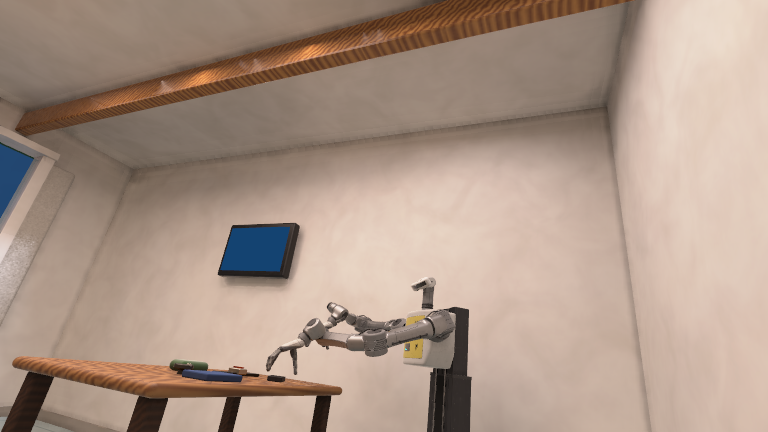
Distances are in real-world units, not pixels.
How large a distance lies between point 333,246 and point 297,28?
173.7 cm

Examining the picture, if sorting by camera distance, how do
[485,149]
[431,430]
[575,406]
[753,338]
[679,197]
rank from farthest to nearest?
[485,149]
[575,406]
[431,430]
[679,197]
[753,338]

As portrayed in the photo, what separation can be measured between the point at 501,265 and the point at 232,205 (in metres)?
2.85

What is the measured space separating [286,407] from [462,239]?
187.7cm

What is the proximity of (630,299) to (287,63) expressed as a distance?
2.71 m

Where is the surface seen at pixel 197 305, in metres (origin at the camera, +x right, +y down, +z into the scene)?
(-1.818, 0.872, 3.604)

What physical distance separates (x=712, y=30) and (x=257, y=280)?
3399mm

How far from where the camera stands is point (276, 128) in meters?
3.70

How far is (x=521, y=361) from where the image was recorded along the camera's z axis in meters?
2.39

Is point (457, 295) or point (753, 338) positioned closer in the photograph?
point (753, 338)

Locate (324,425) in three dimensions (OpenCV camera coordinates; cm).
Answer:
(-28.8, 101.5, 179.2)

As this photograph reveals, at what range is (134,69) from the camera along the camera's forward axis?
3143 millimetres

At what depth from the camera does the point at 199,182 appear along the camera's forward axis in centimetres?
436.5

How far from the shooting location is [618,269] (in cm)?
239.3

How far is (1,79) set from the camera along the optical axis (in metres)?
3.50

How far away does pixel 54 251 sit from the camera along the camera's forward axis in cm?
415.1

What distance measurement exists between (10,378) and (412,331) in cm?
460.0

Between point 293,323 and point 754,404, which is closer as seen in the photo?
point 754,404

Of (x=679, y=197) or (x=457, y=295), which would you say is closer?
(x=679, y=197)

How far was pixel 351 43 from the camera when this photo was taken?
2360mm

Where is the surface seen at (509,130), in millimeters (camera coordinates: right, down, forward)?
(1053, -717, 3102)

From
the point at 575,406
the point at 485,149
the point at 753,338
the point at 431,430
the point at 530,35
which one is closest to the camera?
the point at 753,338

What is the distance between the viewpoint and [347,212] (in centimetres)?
338.4
